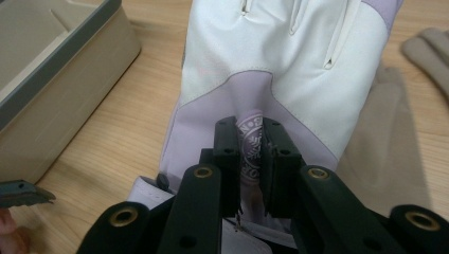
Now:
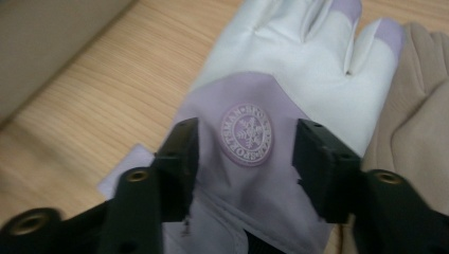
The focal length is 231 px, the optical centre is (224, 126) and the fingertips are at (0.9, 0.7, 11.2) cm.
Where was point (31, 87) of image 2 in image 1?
[70, 132]
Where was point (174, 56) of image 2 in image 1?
[175, 94]
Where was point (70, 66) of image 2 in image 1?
[96, 112]
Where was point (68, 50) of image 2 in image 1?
[93, 100]
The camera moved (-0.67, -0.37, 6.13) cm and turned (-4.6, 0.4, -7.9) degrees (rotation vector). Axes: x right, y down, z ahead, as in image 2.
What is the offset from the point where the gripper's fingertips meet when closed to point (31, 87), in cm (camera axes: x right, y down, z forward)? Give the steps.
Match in image 1: (70, 132)
Lens distortion: small
Without the rotation = (70, 132) rotated by (4.6, -0.4, 7.9) degrees = (69, 92)
Disparity in x = 69 - 31 = 38 px
Pixels from centre = 69 - 224 = -155 px
Depth = (focal length * move right - pixels from centre * move ahead) / disparity = (231 * (-0.67) - (-155) * 6.13) / 38 = (-154.77 - (-950.15)) / 38 = 795.38 / 38 = 20.9 cm
Right of the camera ≈ -17.7 cm
Down from the camera ≈ -3.6 cm
Offset = (right, down, depth) - fingertips = (-17.7, -3.6, 20.9) - (0.9, 0.7, 11.2) = (-18.6, -4.3, 9.7) cm
If I closed now, would that point be between the fingertips? no
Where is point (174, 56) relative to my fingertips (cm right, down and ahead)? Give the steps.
Match in image 1: (175, 94)
Lens distortion: small
Without the rotation = (175, 94) rotated by (4.6, -0.4, 7.9) degrees = (179, 68)
Disparity in y = 68 - 56 = 12 px
Pixels from centre = 68 - 126 = -58 px
Depth = (focal length * move down - pixels from centre * move ahead) / disparity = (231 * (-0.37) - (-58) * 6.13) / 12 = (-85.47 - (-355.54)) / 12 = 270.07 / 12 = 22.5 cm
Right of the camera = (x - centre x) * depth / focal length = (174 - 224) * 22.5 / 231 = -4.9 cm
Down from the camera = (y - centre y) * depth / focal length = (56 - 126) * 22.5 / 231 = -6.8 cm
Offset = (right, down, depth) - fingertips = (-4.9, -6.8, 22.5) - (0.9, 0.7, 11.2) = (-5.8, -7.5, 11.3) cm
If I closed now, would that point be between the fingertips? no
